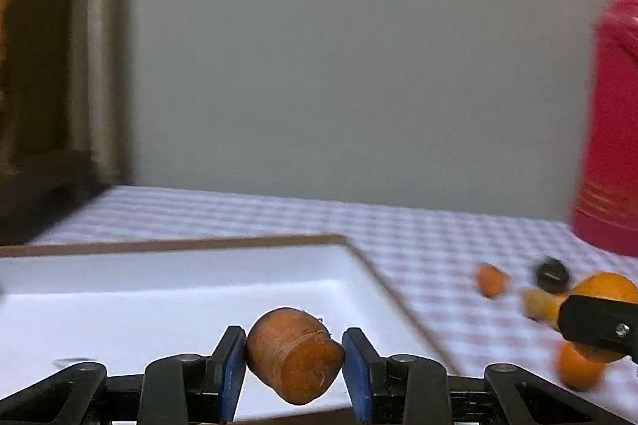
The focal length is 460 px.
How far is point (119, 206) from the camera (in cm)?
59.5
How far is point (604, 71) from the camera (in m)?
0.451
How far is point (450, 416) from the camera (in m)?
0.077
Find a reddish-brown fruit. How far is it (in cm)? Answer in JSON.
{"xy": [293, 353], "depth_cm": 13.0}
